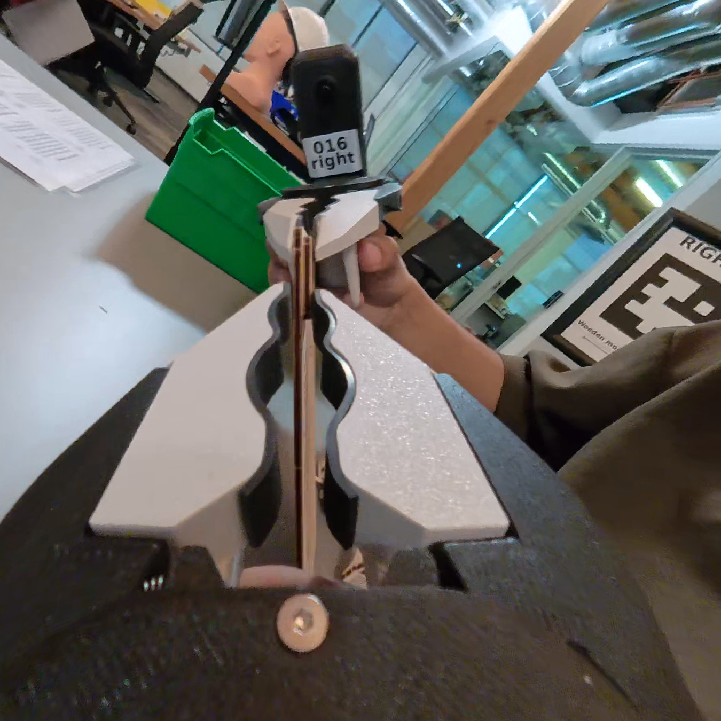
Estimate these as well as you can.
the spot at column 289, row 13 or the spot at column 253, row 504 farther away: the spot at column 289, row 13
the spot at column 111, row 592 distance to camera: 0.06 m
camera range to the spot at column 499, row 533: 0.07 m
